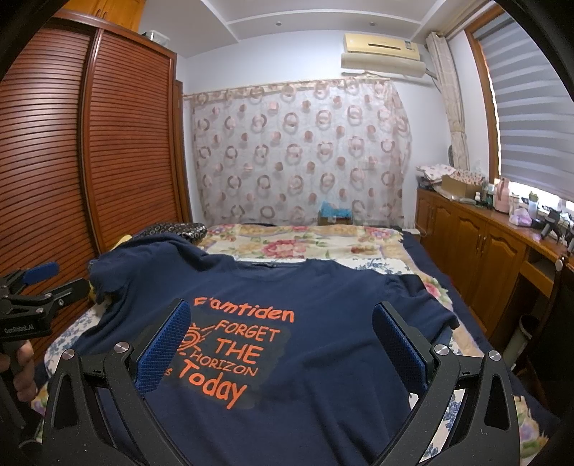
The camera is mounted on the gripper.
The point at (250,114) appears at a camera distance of 6.4 feet.
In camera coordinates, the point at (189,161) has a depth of 7.2 feet.
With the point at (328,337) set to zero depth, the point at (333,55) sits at 4.3 feet.
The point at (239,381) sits 0.7 feet from the camera.
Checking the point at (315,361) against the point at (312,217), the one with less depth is the point at (315,361).
